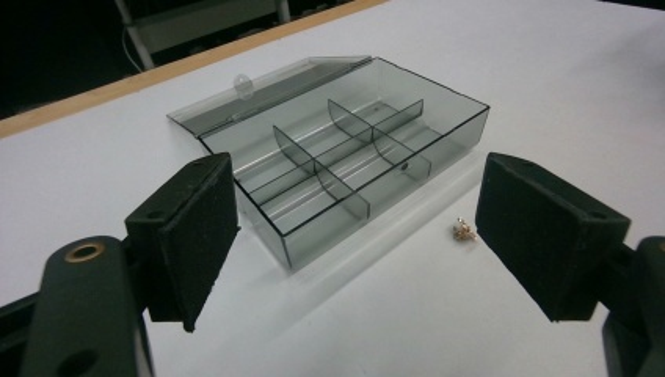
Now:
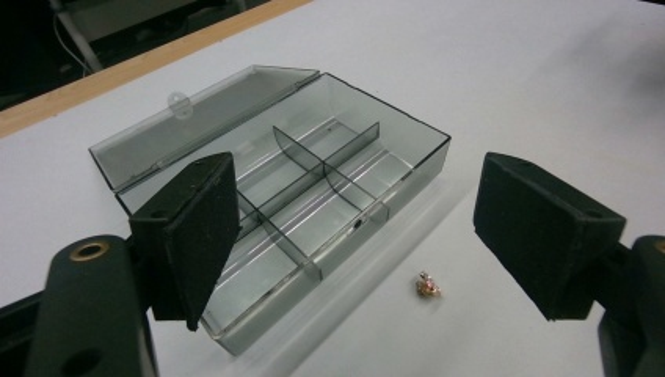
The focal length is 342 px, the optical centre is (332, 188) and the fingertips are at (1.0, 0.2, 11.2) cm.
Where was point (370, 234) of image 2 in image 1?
[411, 191]
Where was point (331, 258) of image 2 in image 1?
[377, 203]
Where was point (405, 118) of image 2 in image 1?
[448, 93]
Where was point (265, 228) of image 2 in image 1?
[319, 178]
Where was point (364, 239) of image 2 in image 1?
[405, 194]
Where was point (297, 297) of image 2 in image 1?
[344, 233]
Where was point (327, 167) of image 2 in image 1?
[375, 131]
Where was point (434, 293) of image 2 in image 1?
[469, 235]
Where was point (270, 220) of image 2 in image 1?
[328, 169]
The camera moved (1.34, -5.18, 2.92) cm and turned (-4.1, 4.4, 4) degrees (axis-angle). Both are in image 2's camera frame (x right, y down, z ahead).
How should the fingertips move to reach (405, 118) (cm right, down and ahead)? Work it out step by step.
In image 1: (448, 93)
Lens distortion: small
Corrected for the turn = (448, 93) rotated by (4.1, -4.4, -4) degrees = (414, 61)
Parallax in y = 61 − 118 = -57 px
Pixels from centre = 61 − 188 = -127 px
Depth = (focal length × move down − pixels from centre × move ahead) ÷ parallax = (342 × (-5.18) − (-127) × 2.92) ÷ (-57) = (-1771.56 − (-370.84)) ÷ (-57) = -1400.72 ÷ (-57) = 24.6 cm
Right of the camera = (x − centre x) × depth ÷ focal length = (405 − 332) × 24.6 ÷ 342 = 5.3 cm
Down from the camera = (y − centre y) × depth ÷ focal length = (118 − 188) × 24.6 ÷ 342 = -5.0 cm
Offset = (right, down, depth) − fingertips = (5.3, -5.0, 24.6) − (1.0, 0.2, 11.2) = (4.3, -5.2, 13.4) cm
If I closed now, would that point be between the fingertips? no
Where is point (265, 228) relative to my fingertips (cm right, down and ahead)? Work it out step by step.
In image 1: (319, 178)
Lens distortion: small
Corrected for the turn = (319, 178) rotated by (4.1, -4.4, -4) degrees = (291, 155)
Parallax in y = 155 − 228 = -73 px
Pixels from centre = 155 − 188 = -33 px
Depth = (focal length × move down − pixels from centre × move ahead) ÷ parallax = (342 × (-5.18) − (-33) × 2.92) ÷ (-73) = (-1771.56 − (-96.36)) ÷ (-73) = -1675.2 ÷ (-73) = 22.9 cm
Right of the camera = (x − centre x) × depth ÷ focal length = (265 − 332) × 22.9 ÷ 342 = -4.5 cm
Down from the camera = (y − centre y) × depth ÷ focal length = (228 − 188) × 22.9 ÷ 342 = 2.7 cm
Offset = (right, down, depth) − fingertips = (-4.5, 2.7, 22.9) − (1.0, 0.2, 11.2) = (-5.5, 2.5, 11.7) cm
If I closed now, would that point be between the fingertips? no
